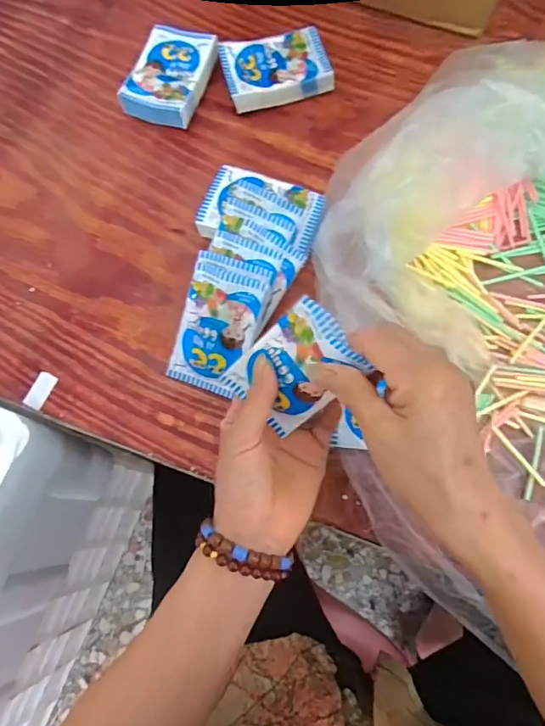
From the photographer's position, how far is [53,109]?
0.520 meters

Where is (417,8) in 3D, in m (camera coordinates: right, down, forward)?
(0.163, -0.400, 0.546)

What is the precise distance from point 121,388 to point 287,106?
0.340 meters

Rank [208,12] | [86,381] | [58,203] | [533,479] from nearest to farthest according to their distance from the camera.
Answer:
[533,479], [86,381], [58,203], [208,12]

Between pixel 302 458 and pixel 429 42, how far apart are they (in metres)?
0.491

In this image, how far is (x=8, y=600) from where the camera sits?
0.459m

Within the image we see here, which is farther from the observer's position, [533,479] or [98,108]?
[98,108]

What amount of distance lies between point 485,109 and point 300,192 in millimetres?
163

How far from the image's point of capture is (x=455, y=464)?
0.833ft

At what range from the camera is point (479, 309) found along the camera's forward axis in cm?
43.0

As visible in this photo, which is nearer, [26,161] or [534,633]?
[534,633]

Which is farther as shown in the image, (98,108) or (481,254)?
(98,108)

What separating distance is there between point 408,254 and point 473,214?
11.8 centimetres

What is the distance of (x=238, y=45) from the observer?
510 millimetres

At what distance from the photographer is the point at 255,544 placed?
31.2cm

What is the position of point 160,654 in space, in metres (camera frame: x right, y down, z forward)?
(-0.069, 0.180, 0.298)

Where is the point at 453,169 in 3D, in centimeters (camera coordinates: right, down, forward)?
(13.6, -14.5, 36.3)

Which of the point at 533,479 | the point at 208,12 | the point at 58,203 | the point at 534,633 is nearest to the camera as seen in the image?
the point at 534,633

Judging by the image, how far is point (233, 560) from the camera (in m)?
0.306

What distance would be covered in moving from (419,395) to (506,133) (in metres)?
0.243

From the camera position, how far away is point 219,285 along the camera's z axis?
1.311 feet

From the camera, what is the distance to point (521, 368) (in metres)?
0.416

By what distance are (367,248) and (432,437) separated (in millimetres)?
175
